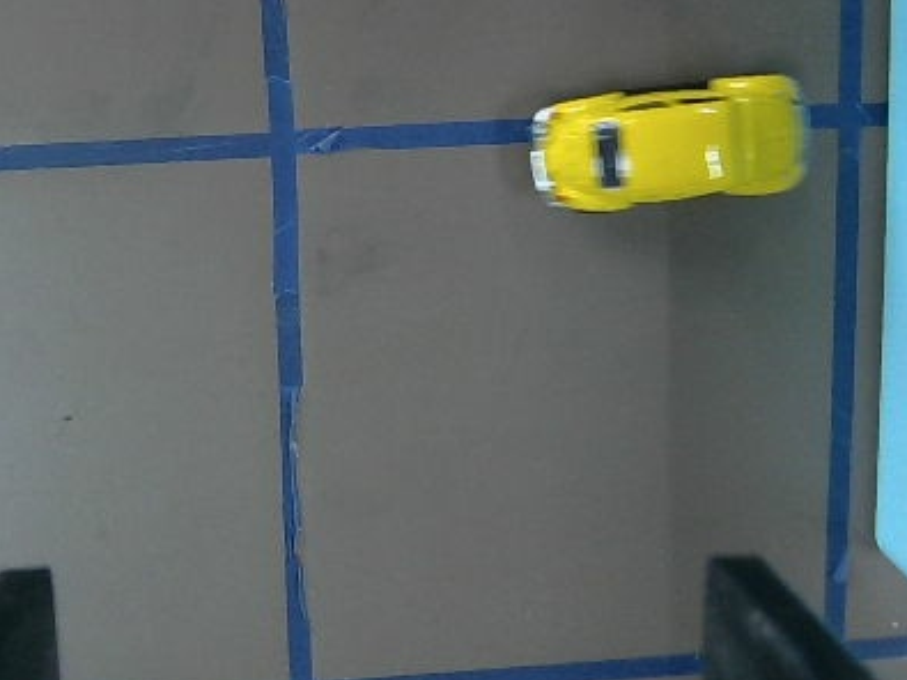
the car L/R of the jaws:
Right
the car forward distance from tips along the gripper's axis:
10.0 in
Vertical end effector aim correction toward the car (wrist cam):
Up
